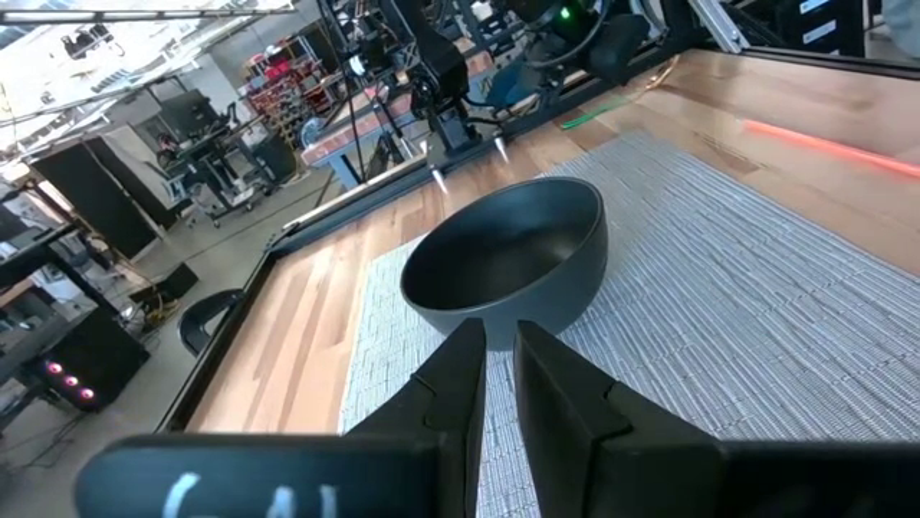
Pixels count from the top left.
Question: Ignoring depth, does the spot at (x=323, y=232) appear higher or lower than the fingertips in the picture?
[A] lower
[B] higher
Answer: [B]

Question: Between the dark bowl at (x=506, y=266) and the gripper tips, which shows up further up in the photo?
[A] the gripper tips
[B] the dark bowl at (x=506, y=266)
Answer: [B]

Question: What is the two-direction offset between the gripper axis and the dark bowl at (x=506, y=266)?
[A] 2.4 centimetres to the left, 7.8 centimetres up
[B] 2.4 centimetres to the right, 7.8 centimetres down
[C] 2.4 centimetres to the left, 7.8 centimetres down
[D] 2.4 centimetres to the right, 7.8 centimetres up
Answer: [B]

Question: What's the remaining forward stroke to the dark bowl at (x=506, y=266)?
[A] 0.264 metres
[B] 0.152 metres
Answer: [A]

